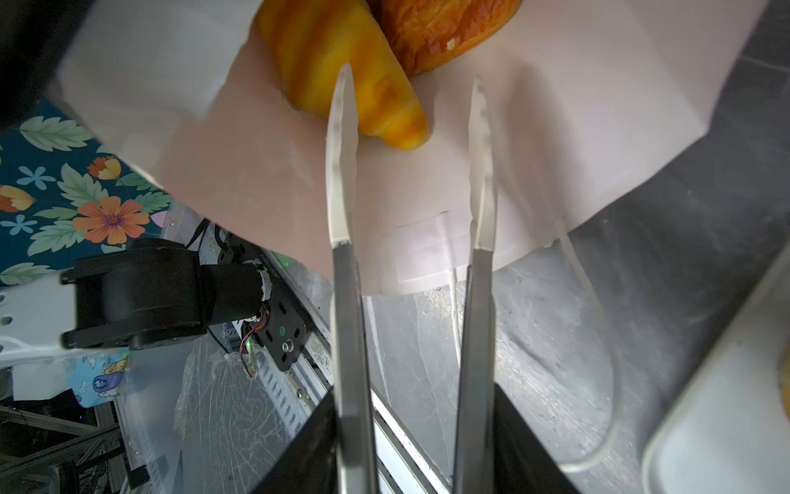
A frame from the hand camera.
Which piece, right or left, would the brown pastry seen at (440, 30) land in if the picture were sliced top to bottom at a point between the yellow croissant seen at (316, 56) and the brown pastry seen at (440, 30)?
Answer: Right
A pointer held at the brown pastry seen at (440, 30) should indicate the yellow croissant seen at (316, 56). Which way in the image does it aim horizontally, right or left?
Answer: Left
